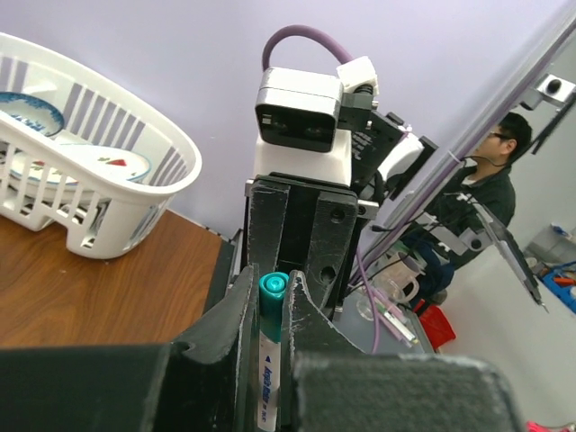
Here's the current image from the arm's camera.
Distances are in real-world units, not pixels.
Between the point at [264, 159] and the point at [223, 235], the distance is 0.66 metres.
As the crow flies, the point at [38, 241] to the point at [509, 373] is 2.63 metres.
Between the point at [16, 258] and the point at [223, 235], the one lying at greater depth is the point at [223, 235].
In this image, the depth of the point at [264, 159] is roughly 0.21 metres.
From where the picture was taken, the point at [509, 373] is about 2.21 metres away.
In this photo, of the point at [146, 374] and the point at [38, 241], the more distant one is the point at [38, 241].
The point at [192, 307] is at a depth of 0.57 metres.
